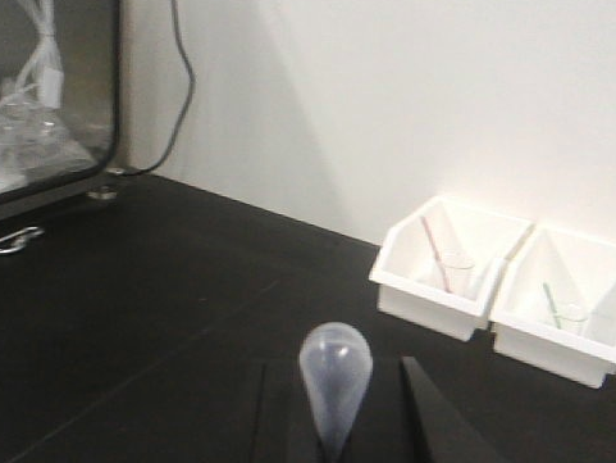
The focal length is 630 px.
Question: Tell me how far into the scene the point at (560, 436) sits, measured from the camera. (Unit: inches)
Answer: 25.2 in

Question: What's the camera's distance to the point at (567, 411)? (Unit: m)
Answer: 0.680 m

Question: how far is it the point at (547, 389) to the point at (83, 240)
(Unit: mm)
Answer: 663 mm

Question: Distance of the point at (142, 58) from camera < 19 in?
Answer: no

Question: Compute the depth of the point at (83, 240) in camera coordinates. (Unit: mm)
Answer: 938 mm

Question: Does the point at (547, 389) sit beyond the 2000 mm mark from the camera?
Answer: no

